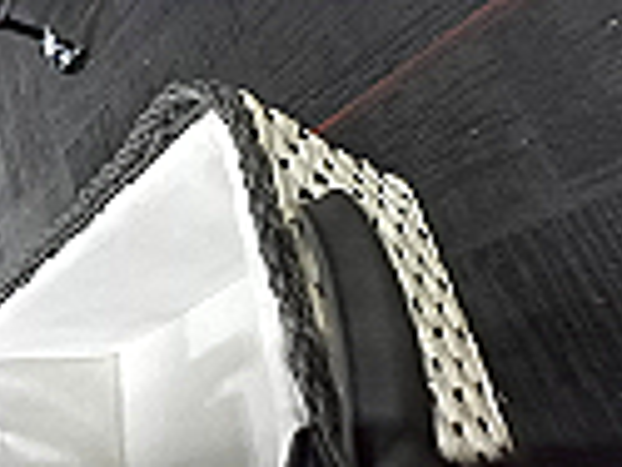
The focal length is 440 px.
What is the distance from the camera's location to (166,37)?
843mm

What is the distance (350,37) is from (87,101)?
0.712 meters

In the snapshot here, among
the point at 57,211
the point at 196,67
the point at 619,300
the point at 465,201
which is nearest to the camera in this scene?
the point at 619,300

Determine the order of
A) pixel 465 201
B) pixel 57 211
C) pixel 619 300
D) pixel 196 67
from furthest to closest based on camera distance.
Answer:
pixel 57 211, pixel 196 67, pixel 465 201, pixel 619 300

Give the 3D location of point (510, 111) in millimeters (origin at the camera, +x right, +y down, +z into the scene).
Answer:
(222, -137, 506)

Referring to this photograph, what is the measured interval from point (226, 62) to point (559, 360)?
657mm

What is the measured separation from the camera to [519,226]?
1.637 ft

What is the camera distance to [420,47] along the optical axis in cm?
56.4

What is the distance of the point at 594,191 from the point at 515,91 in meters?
0.136

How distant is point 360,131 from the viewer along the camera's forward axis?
0.608 m

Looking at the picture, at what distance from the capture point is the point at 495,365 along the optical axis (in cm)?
51.0

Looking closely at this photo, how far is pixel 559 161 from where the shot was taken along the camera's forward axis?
1.573 feet

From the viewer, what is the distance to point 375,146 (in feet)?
1.953

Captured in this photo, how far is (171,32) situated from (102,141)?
309 millimetres

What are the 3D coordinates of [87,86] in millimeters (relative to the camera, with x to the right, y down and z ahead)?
(-539, -354, 1008)

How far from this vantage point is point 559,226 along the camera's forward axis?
478 mm

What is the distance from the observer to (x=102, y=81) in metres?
0.971

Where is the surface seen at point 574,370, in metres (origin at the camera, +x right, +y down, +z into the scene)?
(0.272, 0.142, 0.469)

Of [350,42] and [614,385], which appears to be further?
[350,42]

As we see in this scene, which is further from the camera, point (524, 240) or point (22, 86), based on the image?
point (22, 86)

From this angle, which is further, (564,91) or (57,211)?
(57,211)

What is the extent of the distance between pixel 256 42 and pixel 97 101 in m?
0.489

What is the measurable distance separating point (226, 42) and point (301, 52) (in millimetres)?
170
